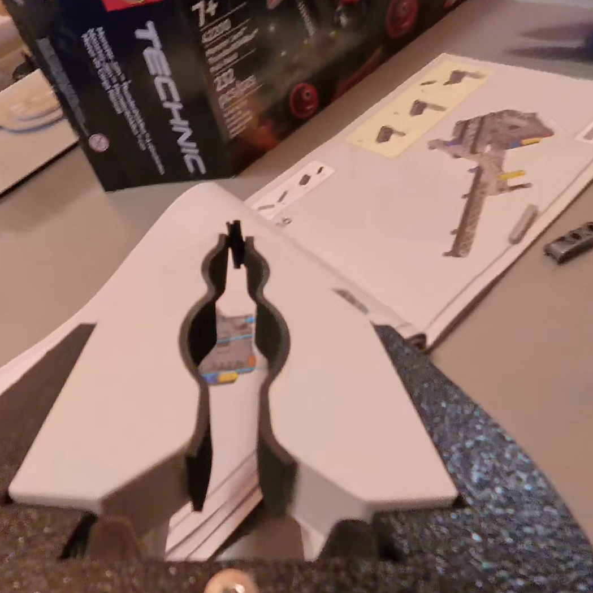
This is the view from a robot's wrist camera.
Now determine: the open instruction booklet @ 455,185 or the grey table @ 573,480, which is farther from the camera?
Of the open instruction booklet @ 455,185 and the grey table @ 573,480, the more remote from the camera is the open instruction booklet.
the depth at the small dark grey beam @ 573,241?
From the viewpoint of this photo, the small dark grey beam @ 573,241 is 20.3 centimeters away.
Range to the small black Lego pin @ 233,232?
The scene depth at the small black Lego pin @ 233,232 is 13.6 centimeters.
The spot at pixel 56,178: how much farther than the spot at pixel 259,303?
Depth-wise, the spot at pixel 56,178 exceeds the spot at pixel 259,303 by 20.2 centimeters.
Now find how far the open instruction booklet @ 455,185 is from the grey table @ 573,480.
The vector from the grey table @ 573,480 to the open instruction booklet @ 455,185 has a length of 14.1 centimeters.
The spot at pixel 267,51 or the spot at pixel 307,117: which one is farther away from the camera?
Of the spot at pixel 267,51 and the spot at pixel 307,117, the more remote from the camera is the spot at pixel 307,117.
Compute the depth of the spot at pixel 327,453 in camera coordinates.
In this image, the depth of the spot at pixel 327,453 is roughly 7.2 centimeters.
